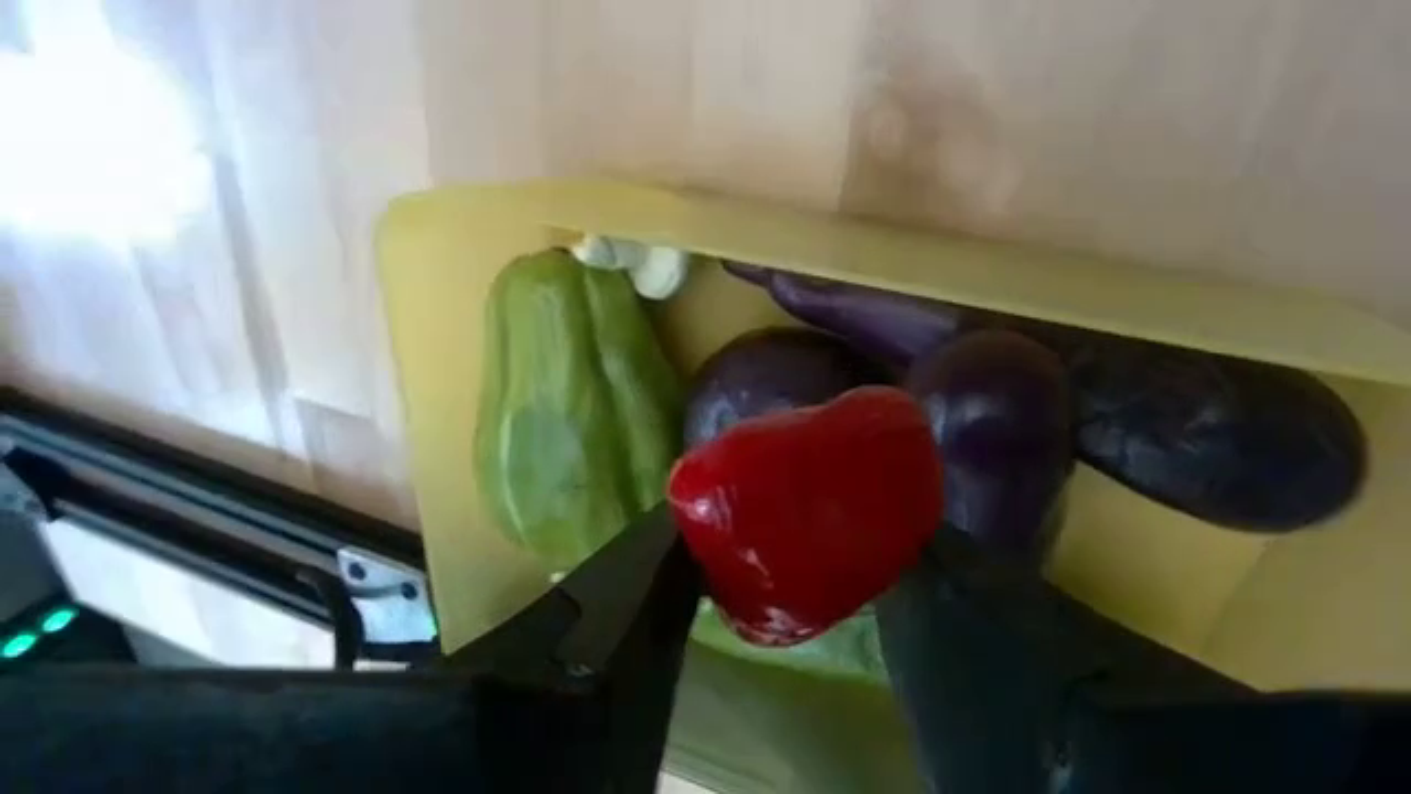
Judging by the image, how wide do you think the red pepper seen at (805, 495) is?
The span of the red pepper seen at (805, 495) from edge to edge is 32 millimetres.
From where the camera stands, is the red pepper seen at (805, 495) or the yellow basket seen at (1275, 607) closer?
In the depth comparison of the red pepper seen at (805, 495) and the yellow basket seen at (1275, 607), the closer one is the red pepper.
